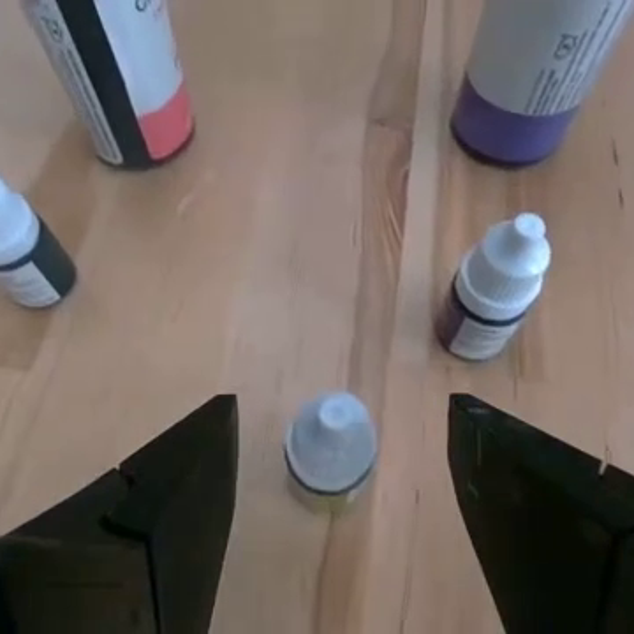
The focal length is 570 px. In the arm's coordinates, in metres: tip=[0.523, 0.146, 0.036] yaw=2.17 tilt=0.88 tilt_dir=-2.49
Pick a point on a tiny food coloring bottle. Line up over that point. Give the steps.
Tiny food coloring bottle: at (330, 453)
Going straight down, the gripper lands at: (350, 416)
Error right in the image ~ -0.004 m
Error up in the image ~ -0.008 m
Image right, in the arm's axes = (cos(yaw), sin(yaw)) = (cos(2.17), sin(2.17)) = (-0.564, 0.826)
Image up, in the arm's axes = (-sin(yaw), cos(yaw)) = (-0.826, -0.564)
Move = error right * image right + error up * image up = -0.004 * (-0.564, 0.826) + (-0.008) * (-0.826, -0.564) = (0.009, 0.001) m
Target = tip + move = (0.523, 0.146) + (0.009, 0.001) = (0.532, 0.147) m
Length of the move = sqrt(0.009**2 + 0.001**2) = 0.009 m
Lined up to begin with (within 0.02 m)? 0.009 < 0.02, so yes
